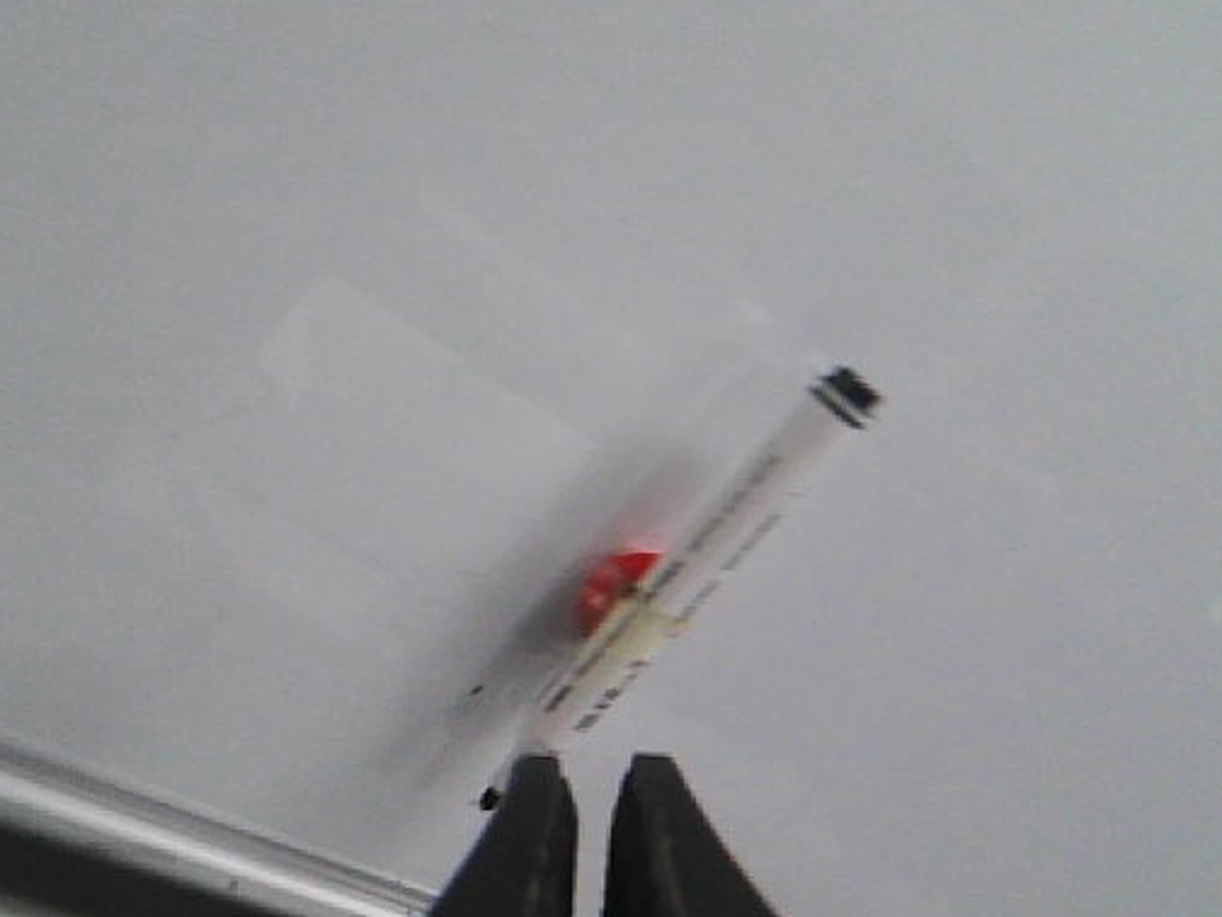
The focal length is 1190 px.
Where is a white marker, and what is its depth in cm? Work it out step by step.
Pixel: (682, 581)
Opposite edges: (647, 570), (694, 613)
Size in pixels = √((694 − 647)² + (613 − 570)²) = 64 px
Actual size ≈ 1.4 cm
Depth = focal length × actual size / size in pixels = 1190 × 1.4 / 64 = 26.0 cm
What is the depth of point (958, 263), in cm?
25.2
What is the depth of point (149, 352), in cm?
21.9
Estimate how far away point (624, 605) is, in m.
0.27
